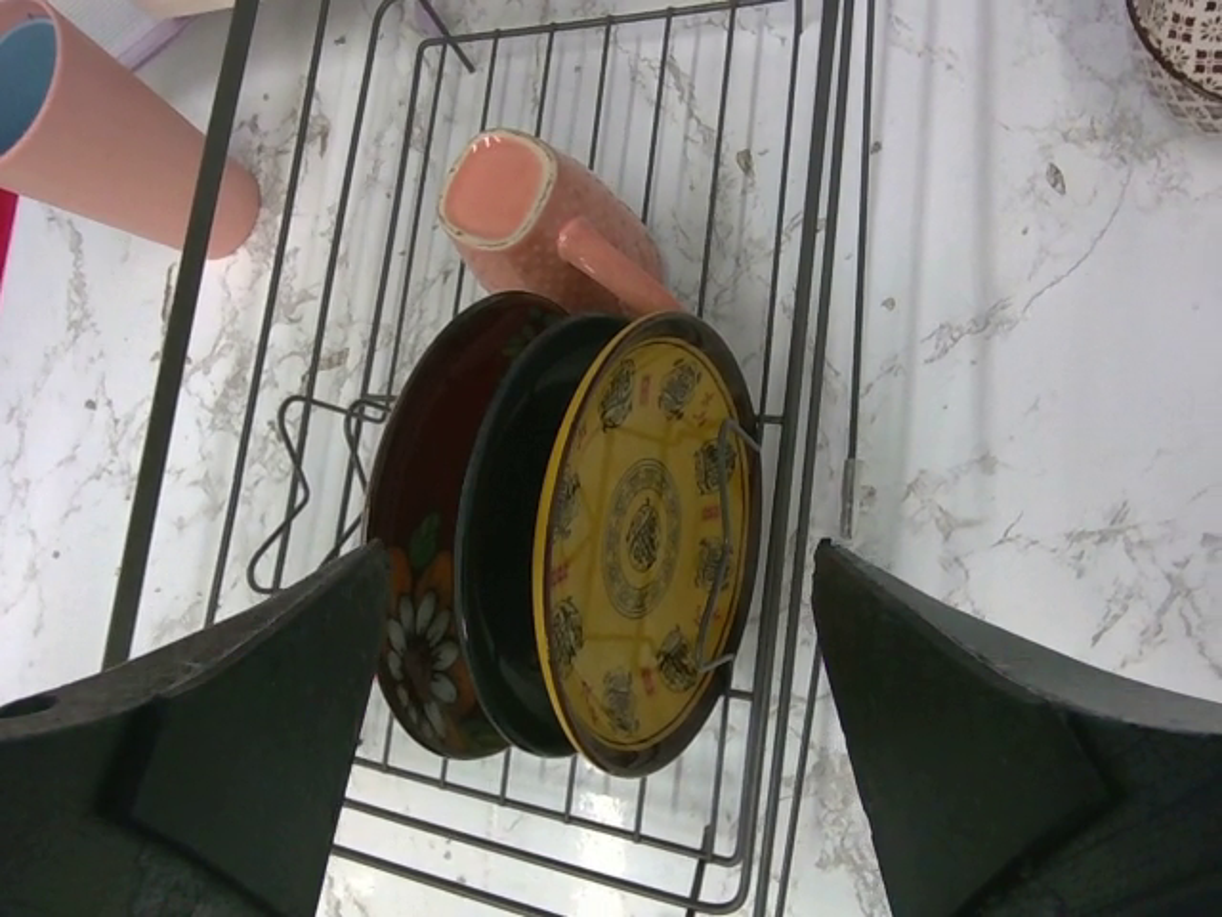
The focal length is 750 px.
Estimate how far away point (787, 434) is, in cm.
29.2
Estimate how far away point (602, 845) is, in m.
0.319
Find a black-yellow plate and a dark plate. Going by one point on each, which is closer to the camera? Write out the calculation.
Black-yellow plate: at (631, 535), depth ≈ 25.0 cm
Dark plate: at (499, 507), depth ≈ 20.4 cm
Comparison: 20.4 < 25.0
Answer: dark plate
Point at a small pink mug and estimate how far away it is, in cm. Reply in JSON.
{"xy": [531, 220], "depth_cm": 25.0}
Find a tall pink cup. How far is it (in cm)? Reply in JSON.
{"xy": [96, 144], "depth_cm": 34.1}
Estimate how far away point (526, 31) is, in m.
0.395
